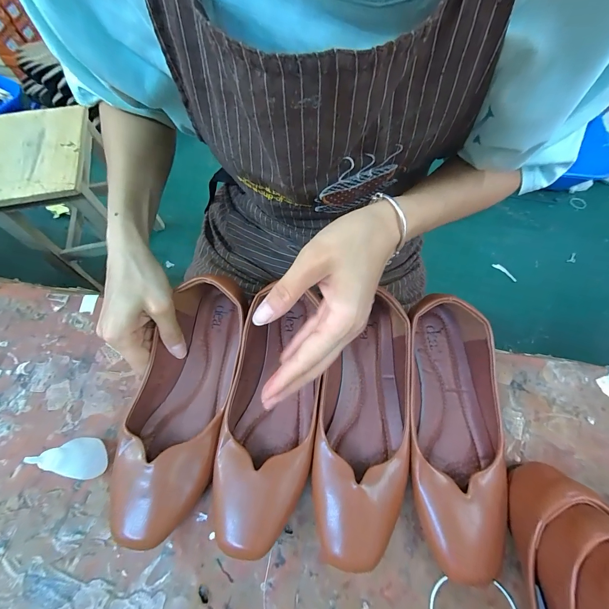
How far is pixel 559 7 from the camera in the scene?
6.42 inches

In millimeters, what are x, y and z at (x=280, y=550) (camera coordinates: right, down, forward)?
(-20, 210, 246)

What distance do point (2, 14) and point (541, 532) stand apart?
2307 millimetres

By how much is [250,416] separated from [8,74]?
2.06 m

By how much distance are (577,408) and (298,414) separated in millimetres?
287

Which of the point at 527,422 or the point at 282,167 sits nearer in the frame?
the point at 282,167

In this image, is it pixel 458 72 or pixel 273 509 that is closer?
pixel 458 72

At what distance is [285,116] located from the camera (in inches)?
6.86

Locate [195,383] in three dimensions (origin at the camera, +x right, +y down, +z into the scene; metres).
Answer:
(-0.110, 0.080, 0.293)

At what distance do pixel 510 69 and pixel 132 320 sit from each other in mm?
331

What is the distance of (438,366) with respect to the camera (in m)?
0.31

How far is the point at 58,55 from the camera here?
0.25 meters

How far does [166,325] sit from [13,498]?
20.2 centimetres

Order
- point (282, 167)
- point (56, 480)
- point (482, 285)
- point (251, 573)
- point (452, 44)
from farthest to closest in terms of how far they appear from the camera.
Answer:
point (482, 285)
point (56, 480)
point (251, 573)
point (282, 167)
point (452, 44)

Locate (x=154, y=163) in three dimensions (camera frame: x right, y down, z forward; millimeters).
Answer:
(-164, -154, 317)

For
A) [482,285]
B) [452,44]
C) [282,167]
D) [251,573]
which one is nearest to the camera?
[452,44]

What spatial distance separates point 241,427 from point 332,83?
27.5 centimetres

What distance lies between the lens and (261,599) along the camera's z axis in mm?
234

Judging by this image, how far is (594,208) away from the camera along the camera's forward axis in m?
1.34

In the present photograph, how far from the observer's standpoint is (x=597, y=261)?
1242mm

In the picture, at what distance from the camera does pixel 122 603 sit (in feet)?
0.76

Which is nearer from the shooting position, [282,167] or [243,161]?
[282,167]

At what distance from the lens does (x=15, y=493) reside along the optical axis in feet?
0.85
